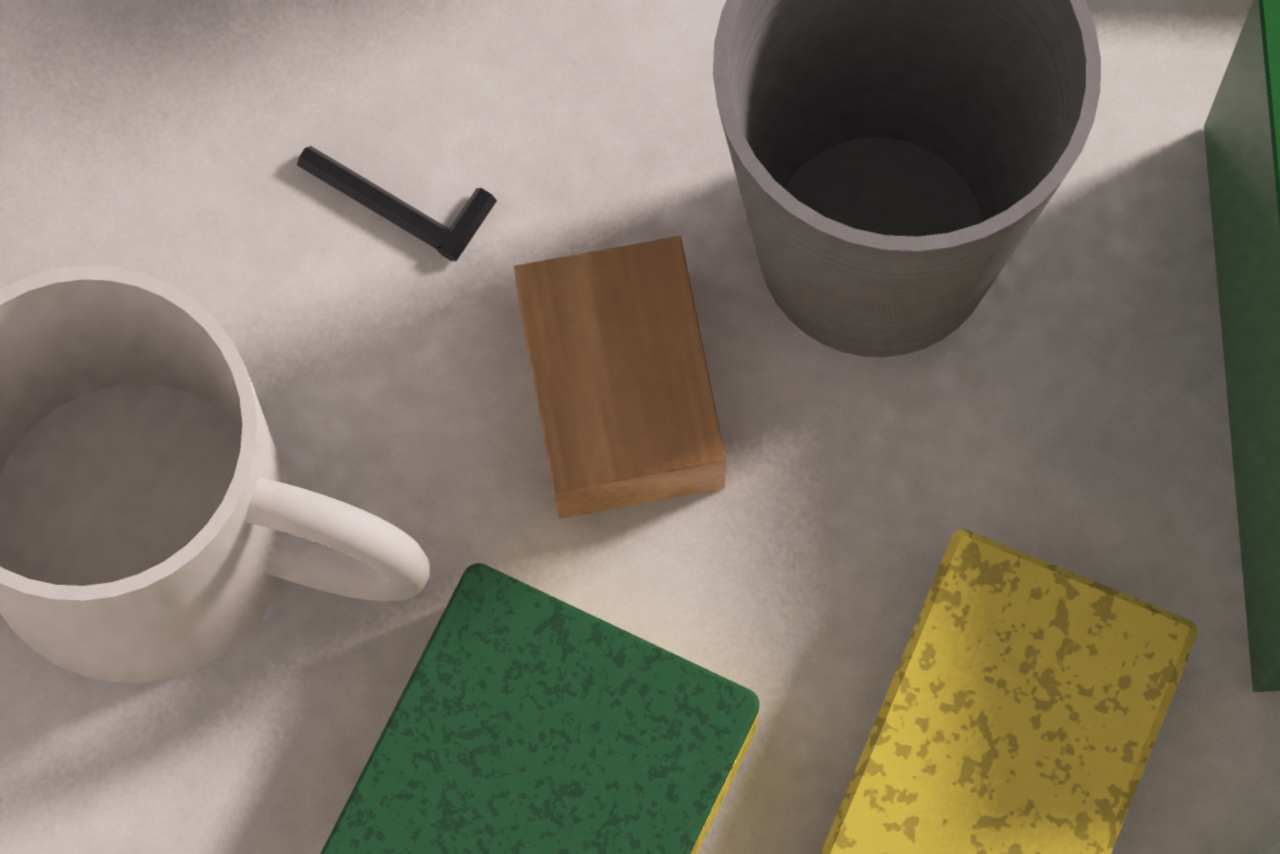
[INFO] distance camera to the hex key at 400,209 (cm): 87.4
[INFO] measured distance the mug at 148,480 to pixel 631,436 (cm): 11.1
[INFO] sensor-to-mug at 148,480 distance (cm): 85.8
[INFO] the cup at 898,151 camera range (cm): 87.9
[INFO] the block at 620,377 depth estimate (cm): 84.4
